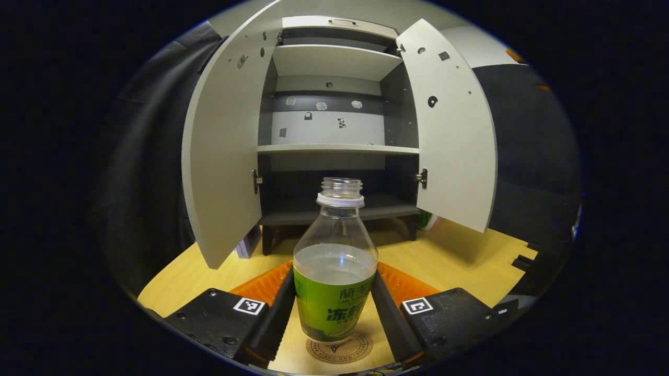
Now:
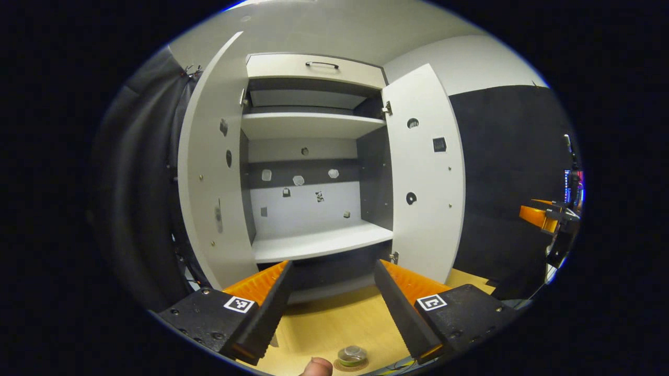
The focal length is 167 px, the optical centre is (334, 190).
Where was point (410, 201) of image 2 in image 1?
[431, 104]
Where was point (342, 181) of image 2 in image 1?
[366, 113]
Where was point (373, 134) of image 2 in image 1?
[393, 72]
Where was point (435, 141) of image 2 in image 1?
[440, 55]
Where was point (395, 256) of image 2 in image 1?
[424, 176]
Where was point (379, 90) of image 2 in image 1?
[394, 39]
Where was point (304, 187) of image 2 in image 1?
[326, 112]
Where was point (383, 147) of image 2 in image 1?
[402, 75]
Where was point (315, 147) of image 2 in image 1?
[340, 83]
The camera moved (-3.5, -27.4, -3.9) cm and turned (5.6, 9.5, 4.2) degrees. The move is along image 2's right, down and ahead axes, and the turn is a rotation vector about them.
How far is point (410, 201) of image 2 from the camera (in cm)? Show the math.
Match in image 1: (431, 104)
Lens distortion: too large to triangulate
Depth by eye ≈ 44.8 cm
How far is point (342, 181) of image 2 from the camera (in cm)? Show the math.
Match in image 1: (366, 113)
Lens distortion: too large to triangulate
Depth by eye ≈ 73.0 cm
